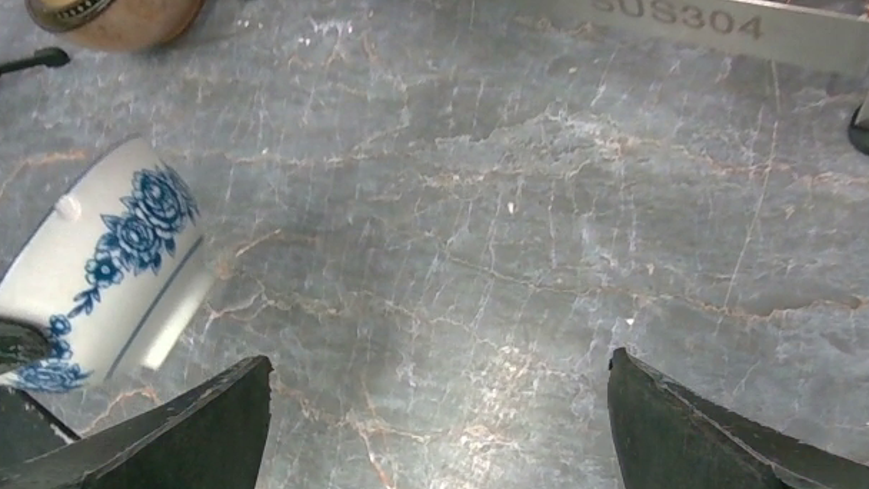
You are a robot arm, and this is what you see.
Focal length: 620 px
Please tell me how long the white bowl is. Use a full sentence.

The estimate for the length of the white bowl is 99 mm.

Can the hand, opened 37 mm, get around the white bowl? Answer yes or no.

no

